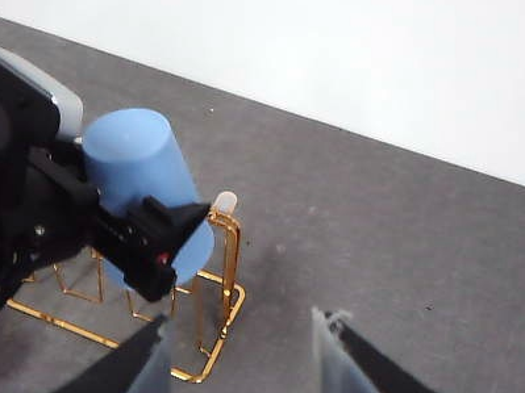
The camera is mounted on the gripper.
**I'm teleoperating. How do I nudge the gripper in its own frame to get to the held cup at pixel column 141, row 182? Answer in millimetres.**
62 to the left / 29 down / 196 forward

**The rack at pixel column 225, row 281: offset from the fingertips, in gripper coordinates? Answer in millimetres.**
26 to the left / 185 down / 372 forward

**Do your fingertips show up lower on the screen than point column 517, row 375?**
no

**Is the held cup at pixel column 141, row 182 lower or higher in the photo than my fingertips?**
higher

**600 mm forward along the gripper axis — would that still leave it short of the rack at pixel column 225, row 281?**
no

